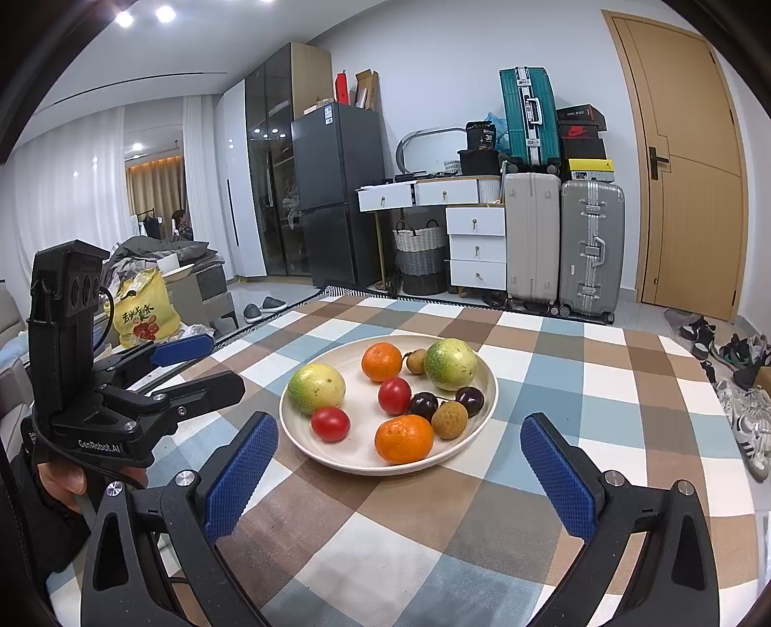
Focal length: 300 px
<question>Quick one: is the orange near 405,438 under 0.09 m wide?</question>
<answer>Yes</answer>
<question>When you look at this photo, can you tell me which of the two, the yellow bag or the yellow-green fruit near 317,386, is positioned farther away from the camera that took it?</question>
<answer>The yellow bag</answer>
